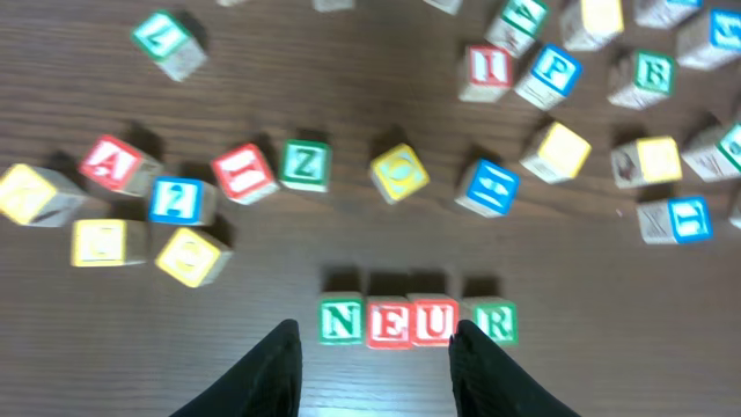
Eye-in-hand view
(1) If this photo were mirrored left-to-right, would the wooden cube seen at (117, 166) appear on the left or right of the wooden block seen at (554, 158)?
Solution: Right.
(2) A guess about which side of the wooden cube seen at (117, 166) the wooden block seen at (554, 158) is on turned out correct. Which side was guessed, left or right?
Solution: Right.
